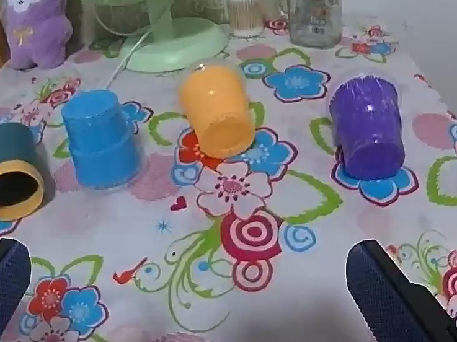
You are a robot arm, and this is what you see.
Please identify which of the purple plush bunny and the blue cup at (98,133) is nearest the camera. The blue cup.
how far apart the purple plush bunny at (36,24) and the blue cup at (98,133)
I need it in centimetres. 38.0 centimetres.
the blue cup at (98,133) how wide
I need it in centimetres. 5.9 centimetres.
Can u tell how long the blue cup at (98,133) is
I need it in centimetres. 9.2 centimetres.
